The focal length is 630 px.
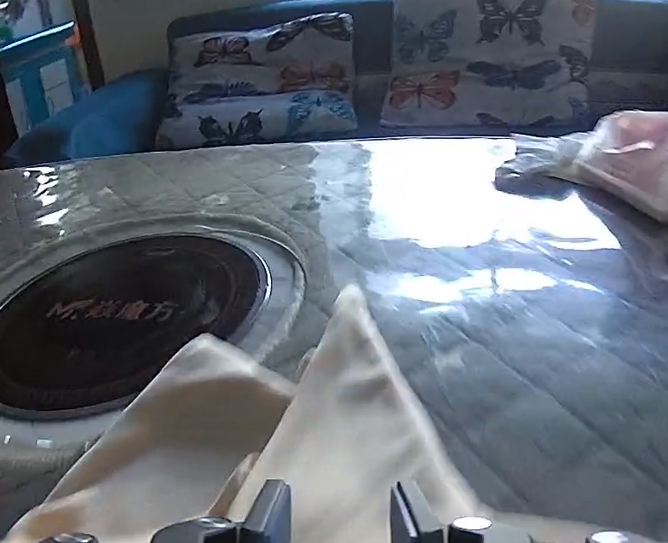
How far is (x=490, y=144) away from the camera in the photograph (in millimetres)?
650

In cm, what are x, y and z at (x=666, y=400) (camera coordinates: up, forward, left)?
(-6.4, 29.4, -17.5)

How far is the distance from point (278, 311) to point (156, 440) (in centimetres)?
16.2

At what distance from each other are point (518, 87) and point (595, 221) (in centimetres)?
141.3

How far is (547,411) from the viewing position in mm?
301

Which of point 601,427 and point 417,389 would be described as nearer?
point 601,427

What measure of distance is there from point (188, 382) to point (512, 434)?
158 mm

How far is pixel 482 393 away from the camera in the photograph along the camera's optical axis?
32.0 cm

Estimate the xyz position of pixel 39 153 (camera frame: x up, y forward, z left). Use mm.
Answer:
(334, 1552, 784)

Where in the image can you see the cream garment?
(338, 417)

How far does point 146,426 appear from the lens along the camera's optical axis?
275 mm

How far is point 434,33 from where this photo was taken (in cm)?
180.2

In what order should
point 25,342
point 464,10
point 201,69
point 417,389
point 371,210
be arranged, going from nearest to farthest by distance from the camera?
point 417,389 < point 25,342 < point 371,210 < point 464,10 < point 201,69

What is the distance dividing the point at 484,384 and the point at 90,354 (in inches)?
10.06

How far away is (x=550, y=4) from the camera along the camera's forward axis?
1.688 m

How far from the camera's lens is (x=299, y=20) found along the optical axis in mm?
1889

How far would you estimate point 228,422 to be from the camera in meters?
0.274

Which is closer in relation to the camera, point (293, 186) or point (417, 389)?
point (417, 389)
